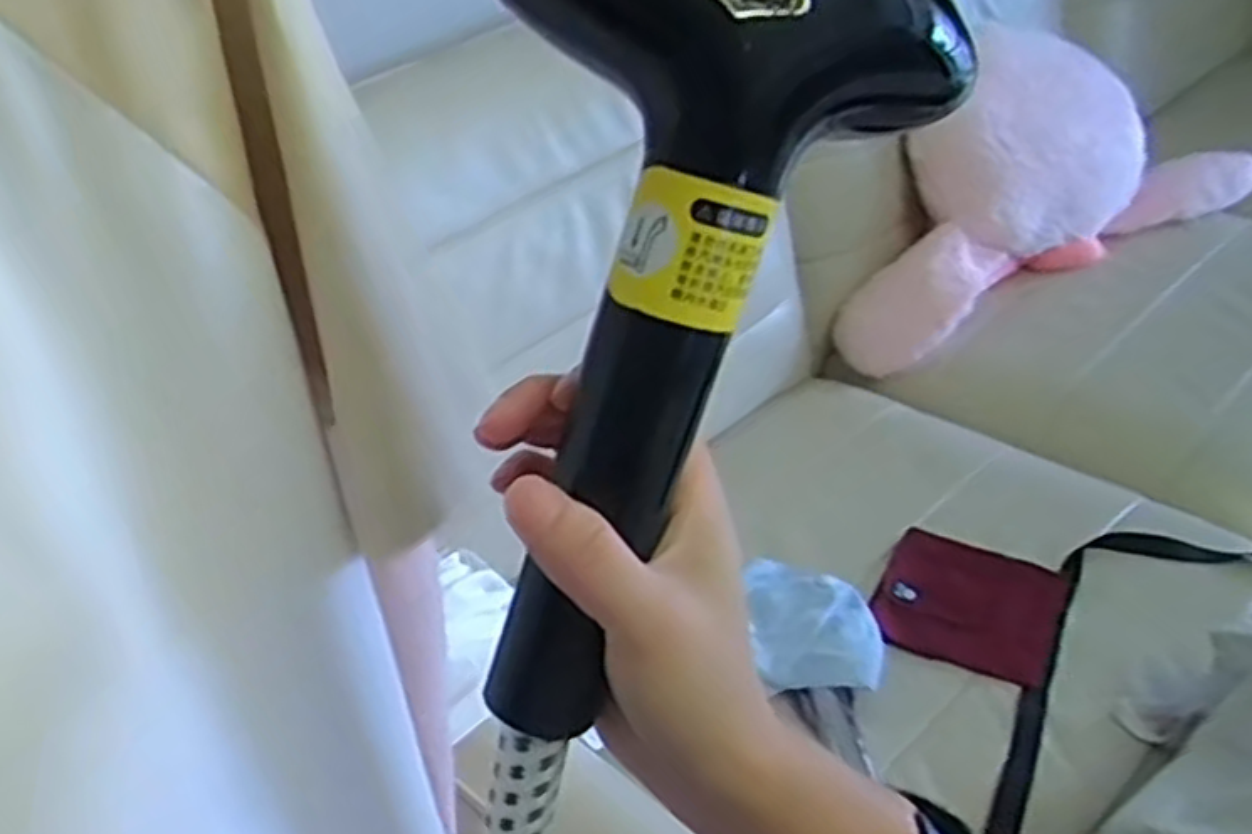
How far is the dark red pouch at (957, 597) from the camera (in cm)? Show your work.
Endpoints: (880, 580), (1059, 634)
True size ≈ 19.6 cm
Size in pixels = √((1059 − 880)² + (634 − 580)²) = 187 px
Focal length ≈ 1040 px
Depth = focal length × true size / size in pixels = 1040 × 19.6 / 187 = 109.0 cm
